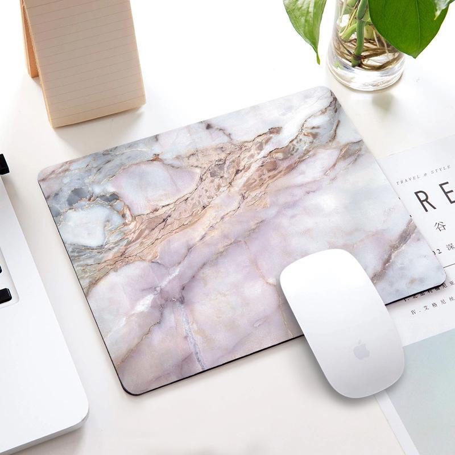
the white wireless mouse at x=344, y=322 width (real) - 2.3 in
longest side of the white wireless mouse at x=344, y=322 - 4.1 in
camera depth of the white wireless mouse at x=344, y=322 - 23.9 in
